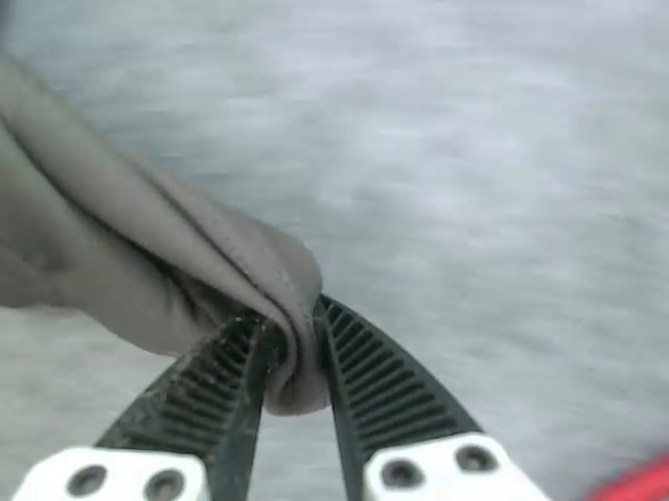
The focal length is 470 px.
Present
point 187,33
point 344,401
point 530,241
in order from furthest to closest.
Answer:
point 530,241 → point 187,33 → point 344,401

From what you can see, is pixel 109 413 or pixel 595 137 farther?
pixel 109 413

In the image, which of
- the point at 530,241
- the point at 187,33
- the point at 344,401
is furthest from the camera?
the point at 530,241

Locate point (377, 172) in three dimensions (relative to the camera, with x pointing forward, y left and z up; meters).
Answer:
(0.148, -0.015, 0.023)

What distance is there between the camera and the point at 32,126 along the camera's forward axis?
12.5 cm

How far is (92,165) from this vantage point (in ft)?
0.412

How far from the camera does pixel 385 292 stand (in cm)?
16.1

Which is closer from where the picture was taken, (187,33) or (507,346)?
(187,33)

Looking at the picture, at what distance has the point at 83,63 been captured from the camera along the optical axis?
13.6 cm

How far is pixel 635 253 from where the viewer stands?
0.158 metres

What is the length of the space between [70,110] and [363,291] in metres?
0.102

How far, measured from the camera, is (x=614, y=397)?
0.578 ft

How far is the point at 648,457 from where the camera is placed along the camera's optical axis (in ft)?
0.609

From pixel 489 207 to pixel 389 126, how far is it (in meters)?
0.042

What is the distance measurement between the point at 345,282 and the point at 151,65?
0.088m

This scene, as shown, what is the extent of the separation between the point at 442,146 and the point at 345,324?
2.52 inches

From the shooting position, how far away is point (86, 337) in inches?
6.44

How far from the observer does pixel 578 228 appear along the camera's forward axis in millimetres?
155

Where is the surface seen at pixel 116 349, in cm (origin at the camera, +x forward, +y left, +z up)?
(16.5, 7.4, -3.6)

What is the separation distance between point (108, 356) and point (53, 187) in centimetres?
6.5

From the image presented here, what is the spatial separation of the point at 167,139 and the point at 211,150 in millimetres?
13

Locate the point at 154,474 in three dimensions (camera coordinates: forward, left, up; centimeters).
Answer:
(7.2, 2.6, -3.5)

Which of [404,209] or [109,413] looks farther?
[109,413]
